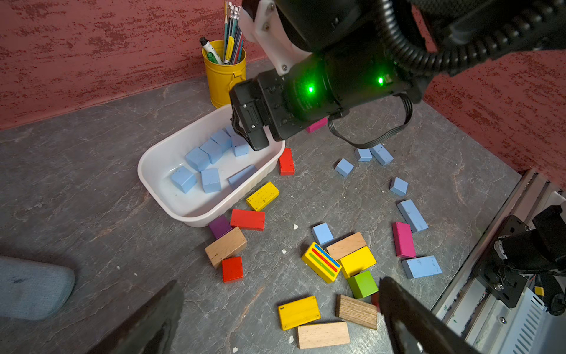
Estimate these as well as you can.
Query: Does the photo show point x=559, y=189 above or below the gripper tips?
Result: Point x=559, y=189 appears above the gripper tips in the photo.
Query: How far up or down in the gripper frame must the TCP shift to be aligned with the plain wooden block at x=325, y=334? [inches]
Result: The gripper should go 9 in down.
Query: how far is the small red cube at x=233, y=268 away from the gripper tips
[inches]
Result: About 9 in straight-line.
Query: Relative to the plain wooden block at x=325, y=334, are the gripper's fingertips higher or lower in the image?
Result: In the image, the gripper's fingertips appear higher than the plain wooden block at x=325, y=334.
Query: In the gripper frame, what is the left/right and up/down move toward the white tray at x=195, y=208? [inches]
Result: To center the white tray at x=195, y=208 on the tool axis, the gripper moves 6 in left and 5 in down.
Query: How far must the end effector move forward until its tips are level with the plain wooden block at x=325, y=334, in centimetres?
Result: 10 cm.
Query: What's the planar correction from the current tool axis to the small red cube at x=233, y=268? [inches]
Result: Move the gripper 3 in left and 6 in down.
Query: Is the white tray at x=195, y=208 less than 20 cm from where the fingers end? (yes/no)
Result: No
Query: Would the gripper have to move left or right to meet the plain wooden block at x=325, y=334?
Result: Pretty sure it's right.
